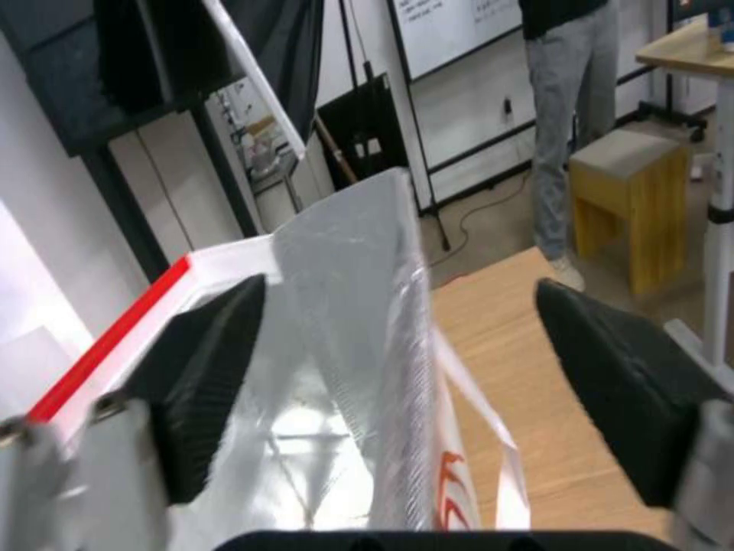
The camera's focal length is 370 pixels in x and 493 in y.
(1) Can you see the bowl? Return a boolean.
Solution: False
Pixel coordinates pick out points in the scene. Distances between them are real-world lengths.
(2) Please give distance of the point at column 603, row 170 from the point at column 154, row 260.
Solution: 1.58 meters.
